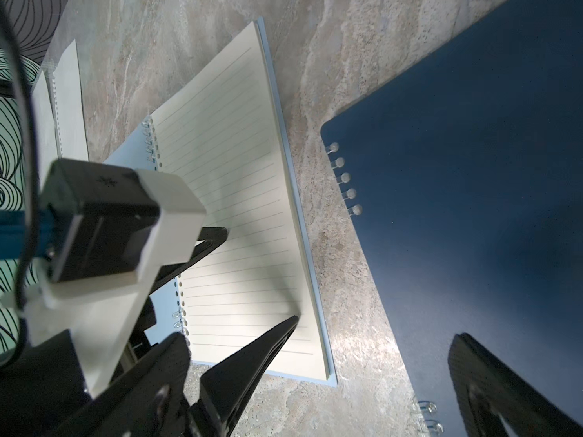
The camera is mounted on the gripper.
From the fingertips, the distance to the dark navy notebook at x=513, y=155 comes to 12cm.
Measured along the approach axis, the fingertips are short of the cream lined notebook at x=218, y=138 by 18cm.
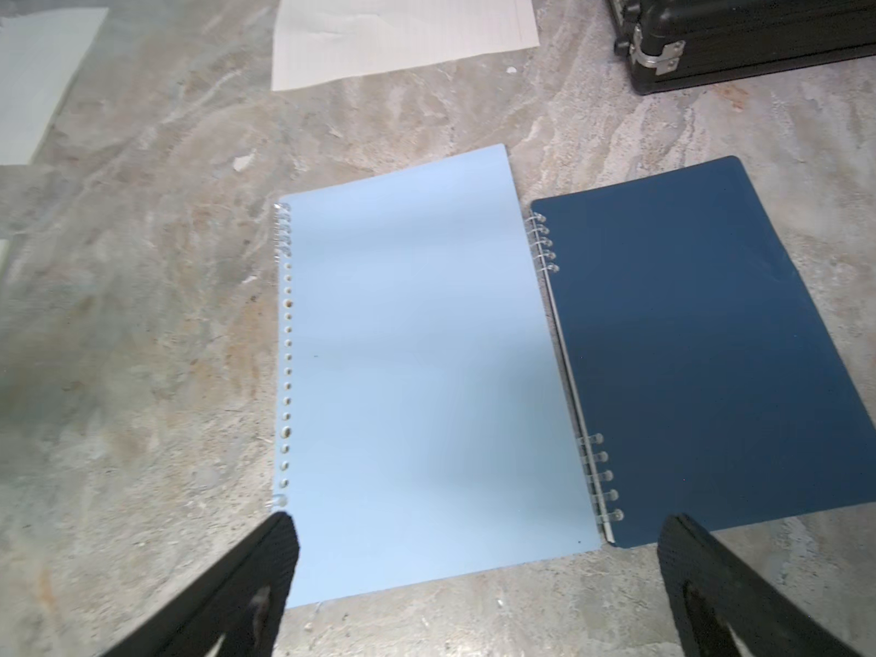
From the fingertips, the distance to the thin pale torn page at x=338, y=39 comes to 44cm.
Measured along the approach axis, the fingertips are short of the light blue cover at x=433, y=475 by 10cm.
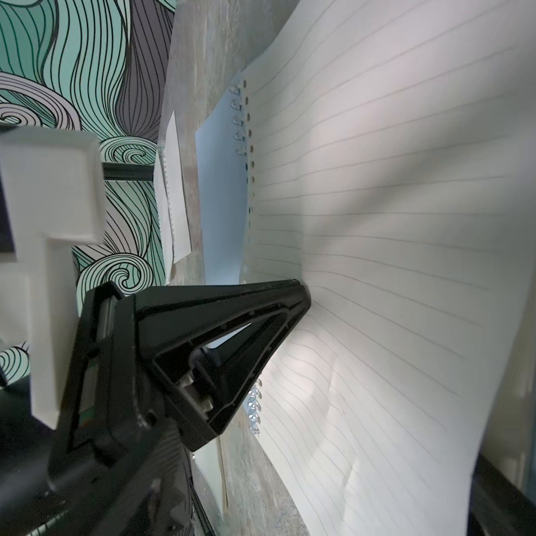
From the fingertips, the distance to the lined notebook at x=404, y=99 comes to 11cm.
